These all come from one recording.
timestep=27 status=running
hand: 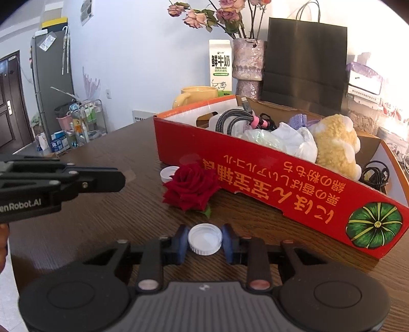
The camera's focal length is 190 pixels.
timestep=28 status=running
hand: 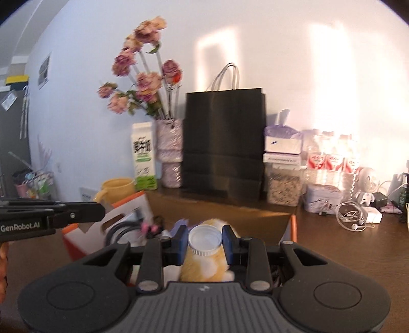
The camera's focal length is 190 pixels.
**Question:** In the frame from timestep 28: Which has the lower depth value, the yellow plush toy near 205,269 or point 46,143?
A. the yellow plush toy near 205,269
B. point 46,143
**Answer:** A

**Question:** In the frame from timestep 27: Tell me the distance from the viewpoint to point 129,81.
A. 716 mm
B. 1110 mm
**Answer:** B

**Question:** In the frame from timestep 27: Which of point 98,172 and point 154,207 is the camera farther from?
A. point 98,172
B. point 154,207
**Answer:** B

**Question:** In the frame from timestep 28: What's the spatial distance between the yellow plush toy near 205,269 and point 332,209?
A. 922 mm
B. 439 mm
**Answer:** B

